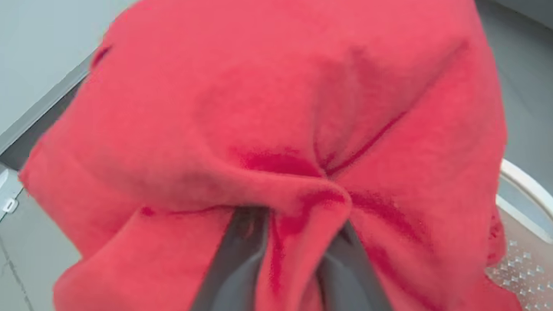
Measured from the camera, is the surface at x=336, y=279 farther than the surface at x=198, y=214?

no

Quick check: how far is the surface at x=373, y=161 from the surface at x=198, y=214 in cm? Leave out the unit.

4.4

Camera-to-surface at x=548, y=34 range in cm? Leave out the unit.

45.4

